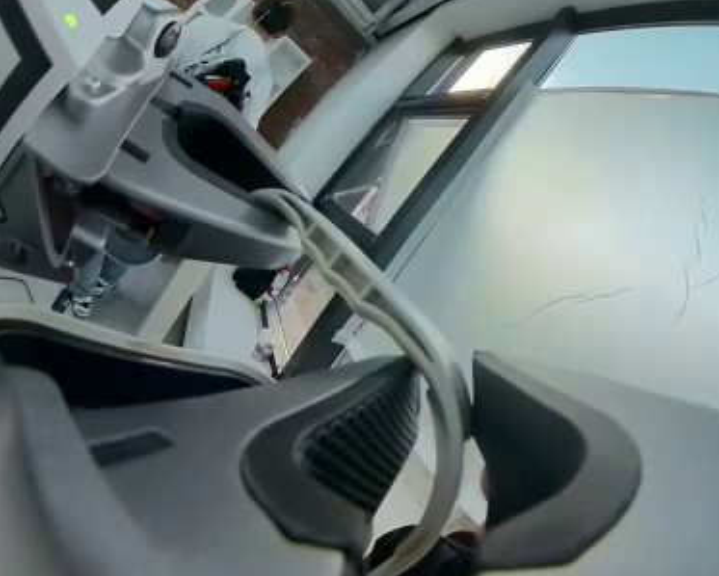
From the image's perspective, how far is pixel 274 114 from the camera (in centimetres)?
239.5

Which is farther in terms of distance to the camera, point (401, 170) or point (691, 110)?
point (401, 170)

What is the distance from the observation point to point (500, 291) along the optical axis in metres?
0.692

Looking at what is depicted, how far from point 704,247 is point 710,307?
0.130 m

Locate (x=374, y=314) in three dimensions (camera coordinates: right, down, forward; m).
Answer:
(0.006, 0.011, 0.118)

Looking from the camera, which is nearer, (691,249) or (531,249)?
(691,249)

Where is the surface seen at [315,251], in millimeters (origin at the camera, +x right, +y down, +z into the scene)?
(-19, -15, 127)

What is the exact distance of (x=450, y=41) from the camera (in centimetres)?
148.3

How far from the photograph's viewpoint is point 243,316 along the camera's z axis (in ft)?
5.150

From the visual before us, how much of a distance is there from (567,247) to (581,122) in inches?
18.56

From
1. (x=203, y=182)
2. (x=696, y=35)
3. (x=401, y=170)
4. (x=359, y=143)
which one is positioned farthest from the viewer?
(x=359, y=143)

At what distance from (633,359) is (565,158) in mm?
598

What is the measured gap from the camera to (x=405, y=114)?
5.168 feet

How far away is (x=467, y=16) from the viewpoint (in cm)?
123.7

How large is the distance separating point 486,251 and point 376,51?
213.2 centimetres

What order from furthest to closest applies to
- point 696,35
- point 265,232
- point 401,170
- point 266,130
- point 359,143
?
point 266,130 → point 359,143 → point 401,170 → point 696,35 → point 265,232

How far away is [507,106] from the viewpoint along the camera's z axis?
858mm

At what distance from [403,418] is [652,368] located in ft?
1.883

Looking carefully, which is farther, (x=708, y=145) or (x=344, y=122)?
(x=344, y=122)

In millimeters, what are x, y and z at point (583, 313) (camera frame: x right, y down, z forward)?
(458, 78, 504)

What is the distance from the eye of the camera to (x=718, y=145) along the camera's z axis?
0.931 feet

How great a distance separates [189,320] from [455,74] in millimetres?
2153

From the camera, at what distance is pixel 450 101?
1.148m
